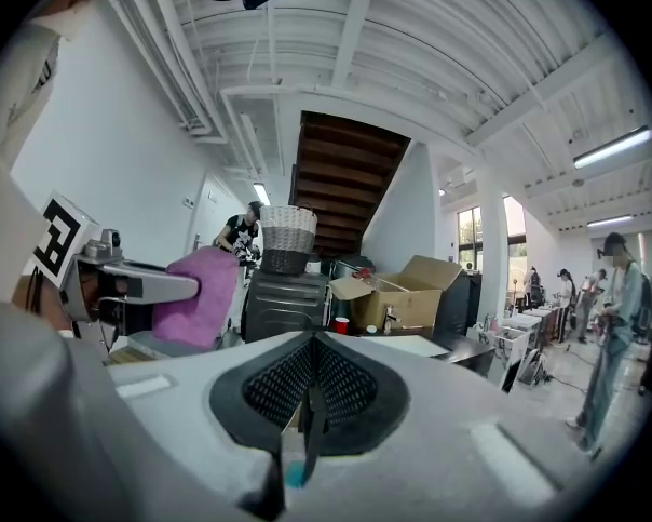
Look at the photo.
Let me know the depth of the cloth at [199, 297]. Use a full sentence. -> The estimated depth of the cloth at [199, 297] from the camera is 15.8 cm.
Depth of pixel [386, 312] from the viewer? Use a full sentence. -> From the lens, pixel [386, 312] is about 98.2 cm away.
Who's farther from the camera here, pixel [358, 320] or pixel [396, 280]? Use a full sentence. -> Of pixel [358, 320] and pixel [396, 280], the one farther from the camera is pixel [396, 280].
What is the direct line distance between the cloth at [199, 297] and pixel [272, 299]? Use a full sentence. -> The Euclidean distance from the cloth at [199, 297] to pixel [272, 299] measures 91.2 cm.
How far does pixel [204, 254] lie from the point of view of this shot? Use a full sentence. -> Pixel [204, 254] lies at roughly 17.8 cm from the camera.
I need the actual distance from pixel [358, 320] to pixel [396, 280], not the on-screen one. Use a full sentence. -> The Euclidean distance from pixel [358, 320] to pixel [396, 280] measures 62.6 cm.
Judging from the image, how far is pixel [204, 254] from pixel [386, 312]? Use a full sentence. -> Pixel [204, 254] and pixel [386, 312] sit about 102.3 cm from each other.
